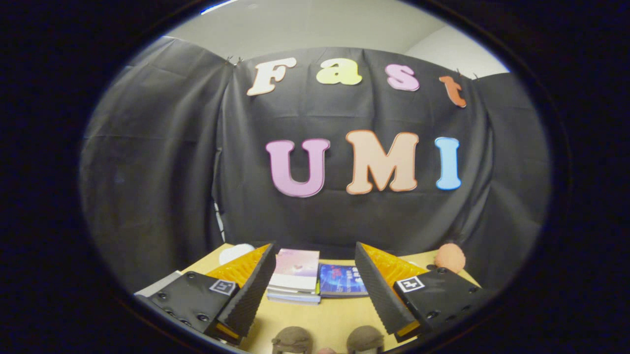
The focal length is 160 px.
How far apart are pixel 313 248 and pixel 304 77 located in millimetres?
1043

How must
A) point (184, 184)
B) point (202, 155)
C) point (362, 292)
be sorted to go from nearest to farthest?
point (362, 292)
point (184, 184)
point (202, 155)

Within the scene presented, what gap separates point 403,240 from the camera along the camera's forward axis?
0.709 metres

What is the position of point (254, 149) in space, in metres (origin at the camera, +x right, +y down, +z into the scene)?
(-0.339, -0.201, 0.780)

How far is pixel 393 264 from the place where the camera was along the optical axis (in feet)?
0.311

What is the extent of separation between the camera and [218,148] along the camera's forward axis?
77.7cm

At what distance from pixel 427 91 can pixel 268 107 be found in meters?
0.891

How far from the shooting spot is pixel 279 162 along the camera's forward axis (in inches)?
30.20

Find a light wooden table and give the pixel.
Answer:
[330,316]

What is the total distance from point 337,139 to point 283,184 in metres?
0.357

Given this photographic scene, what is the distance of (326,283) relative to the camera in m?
0.401

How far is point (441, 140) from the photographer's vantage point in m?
0.634

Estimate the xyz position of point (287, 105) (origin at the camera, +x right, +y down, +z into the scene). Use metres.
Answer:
(-0.159, -0.448, 0.718)

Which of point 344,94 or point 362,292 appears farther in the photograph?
point 344,94

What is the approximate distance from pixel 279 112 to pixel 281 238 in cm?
75.1

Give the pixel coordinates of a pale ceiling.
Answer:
(305, 29)

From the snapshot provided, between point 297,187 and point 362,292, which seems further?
point 297,187

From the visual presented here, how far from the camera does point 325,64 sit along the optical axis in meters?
0.654

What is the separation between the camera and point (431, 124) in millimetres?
636
